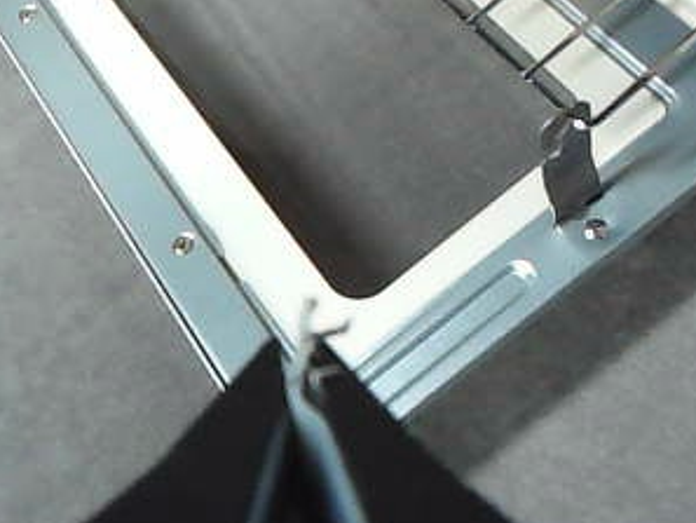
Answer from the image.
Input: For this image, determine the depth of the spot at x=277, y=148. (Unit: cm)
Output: 37.2 centimeters
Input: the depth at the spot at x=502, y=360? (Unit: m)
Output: 0.323 meters
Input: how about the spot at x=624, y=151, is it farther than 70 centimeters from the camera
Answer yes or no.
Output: no
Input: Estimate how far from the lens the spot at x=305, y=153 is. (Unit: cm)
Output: 36.7 centimeters
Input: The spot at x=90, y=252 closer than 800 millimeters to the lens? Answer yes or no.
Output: yes
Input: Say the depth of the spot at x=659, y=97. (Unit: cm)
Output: 30.4 centimeters
